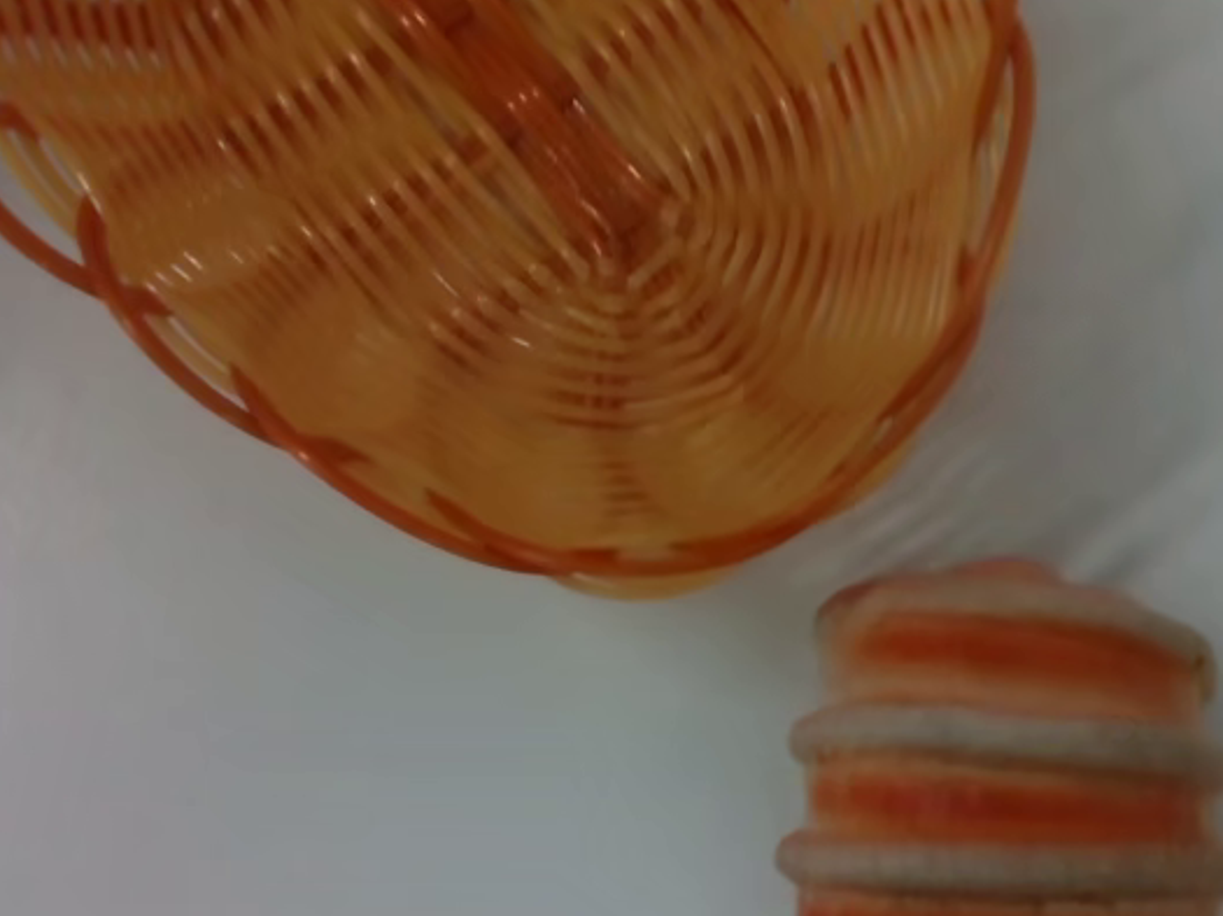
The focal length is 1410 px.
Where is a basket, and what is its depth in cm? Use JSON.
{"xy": [595, 266], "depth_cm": 20.9}
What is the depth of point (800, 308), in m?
0.203
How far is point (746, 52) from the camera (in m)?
0.211
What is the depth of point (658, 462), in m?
0.197
